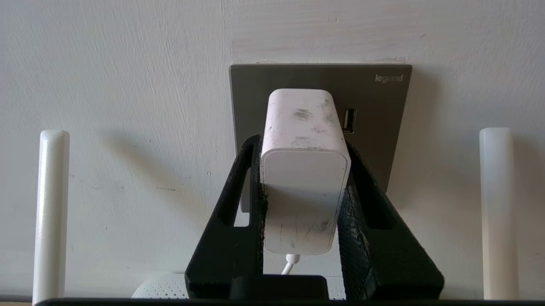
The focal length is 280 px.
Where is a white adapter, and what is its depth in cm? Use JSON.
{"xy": [305, 169], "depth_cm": 9.1}
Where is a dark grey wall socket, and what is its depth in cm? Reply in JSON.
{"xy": [374, 110], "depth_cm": 13.4}
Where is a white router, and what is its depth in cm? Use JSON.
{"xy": [159, 289], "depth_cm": 19.4}
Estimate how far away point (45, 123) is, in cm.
16.0
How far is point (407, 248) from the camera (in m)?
0.071
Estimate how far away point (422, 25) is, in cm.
12.2
